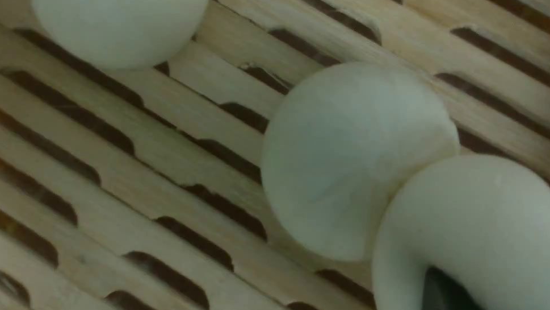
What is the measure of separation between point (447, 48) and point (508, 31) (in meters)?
0.018

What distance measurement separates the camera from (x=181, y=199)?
15.4 cm

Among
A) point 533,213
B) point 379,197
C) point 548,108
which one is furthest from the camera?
point 548,108

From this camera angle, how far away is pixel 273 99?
0.510 feet

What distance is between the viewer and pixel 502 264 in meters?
0.096

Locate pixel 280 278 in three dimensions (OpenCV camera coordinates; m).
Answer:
(0.002, 0.036, 0.150)

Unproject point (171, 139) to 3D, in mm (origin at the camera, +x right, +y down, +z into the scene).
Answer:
(-32, -5, 156)

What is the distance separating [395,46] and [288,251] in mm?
68

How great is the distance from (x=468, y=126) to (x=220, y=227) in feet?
0.257

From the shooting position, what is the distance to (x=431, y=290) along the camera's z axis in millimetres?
113

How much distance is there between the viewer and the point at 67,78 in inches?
6.31

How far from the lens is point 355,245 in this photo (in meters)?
0.131

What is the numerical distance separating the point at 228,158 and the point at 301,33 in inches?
1.71

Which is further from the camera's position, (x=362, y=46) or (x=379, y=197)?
(x=362, y=46)

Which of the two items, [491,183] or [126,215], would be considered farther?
[126,215]

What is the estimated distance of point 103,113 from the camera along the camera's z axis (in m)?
0.159

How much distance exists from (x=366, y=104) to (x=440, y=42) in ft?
0.138

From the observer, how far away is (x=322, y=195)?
0.128 metres

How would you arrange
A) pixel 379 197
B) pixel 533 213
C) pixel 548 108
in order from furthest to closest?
pixel 548 108 > pixel 379 197 > pixel 533 213

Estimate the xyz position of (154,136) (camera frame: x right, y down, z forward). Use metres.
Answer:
(-0.037, -0.006, 0.157)

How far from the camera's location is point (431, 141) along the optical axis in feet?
0.418

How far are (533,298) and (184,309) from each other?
9.6cm

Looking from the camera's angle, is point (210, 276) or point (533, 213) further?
point (210, 276)
